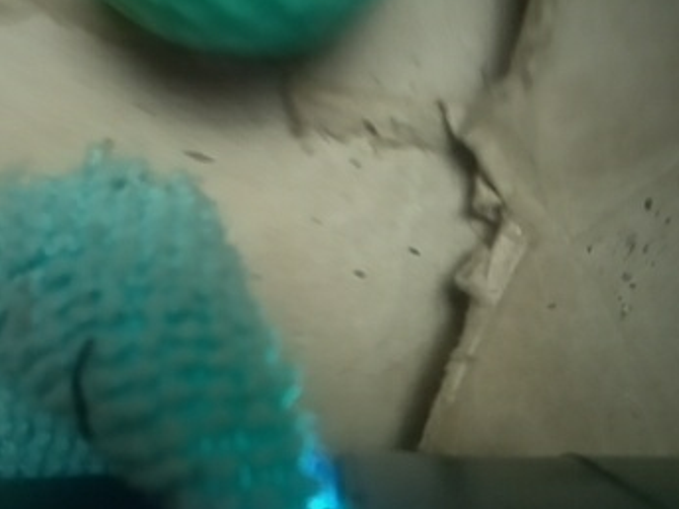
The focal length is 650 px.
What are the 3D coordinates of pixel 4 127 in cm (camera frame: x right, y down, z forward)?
(-3.9, -1.5, 7.3)

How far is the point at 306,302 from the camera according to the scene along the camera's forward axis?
3.20 inches

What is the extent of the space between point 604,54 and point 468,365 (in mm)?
43

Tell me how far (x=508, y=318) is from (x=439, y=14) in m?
0.040

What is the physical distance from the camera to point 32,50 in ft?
0.241

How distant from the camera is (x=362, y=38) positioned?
0.084 m

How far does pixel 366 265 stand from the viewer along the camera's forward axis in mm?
84

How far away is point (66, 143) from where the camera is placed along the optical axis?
75 millimetres

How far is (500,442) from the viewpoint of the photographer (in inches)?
3.36

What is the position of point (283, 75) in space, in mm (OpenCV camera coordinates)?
(-7, -22, 82)

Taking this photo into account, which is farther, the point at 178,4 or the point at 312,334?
the point at 312,334

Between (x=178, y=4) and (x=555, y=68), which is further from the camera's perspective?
(x=555, y=68)

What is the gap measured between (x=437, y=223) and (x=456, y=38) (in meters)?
0.024

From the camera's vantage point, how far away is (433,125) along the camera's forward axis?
85 millimetres

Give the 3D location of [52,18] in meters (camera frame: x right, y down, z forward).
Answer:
(-0.034, -0.028, 0.074)

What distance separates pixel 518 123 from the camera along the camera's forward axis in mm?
84

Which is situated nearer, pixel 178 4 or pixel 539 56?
pixel 178 4

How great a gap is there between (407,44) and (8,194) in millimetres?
53

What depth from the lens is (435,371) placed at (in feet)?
0.278

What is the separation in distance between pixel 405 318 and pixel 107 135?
0.043 m
